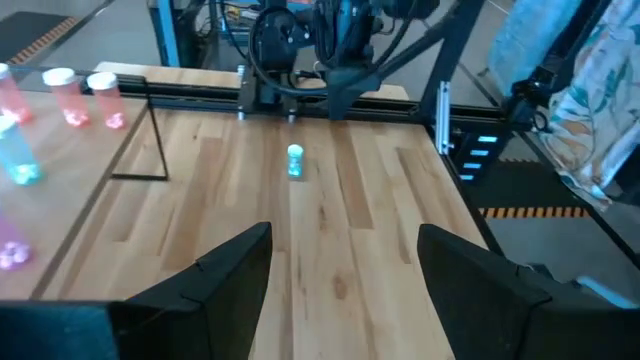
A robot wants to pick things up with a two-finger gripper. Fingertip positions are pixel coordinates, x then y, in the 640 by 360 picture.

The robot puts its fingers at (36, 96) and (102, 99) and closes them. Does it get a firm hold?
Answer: No

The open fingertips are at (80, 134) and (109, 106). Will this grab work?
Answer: No

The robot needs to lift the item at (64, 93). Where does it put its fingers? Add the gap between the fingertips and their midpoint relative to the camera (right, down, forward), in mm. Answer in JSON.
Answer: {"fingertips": [[59, 111], [84, 86]], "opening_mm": 55, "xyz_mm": [-282, -95, 362]}

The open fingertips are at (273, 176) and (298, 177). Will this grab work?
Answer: No

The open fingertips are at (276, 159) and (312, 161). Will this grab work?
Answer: Yes

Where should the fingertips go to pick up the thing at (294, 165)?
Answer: [[283, 162], [306, 163]]

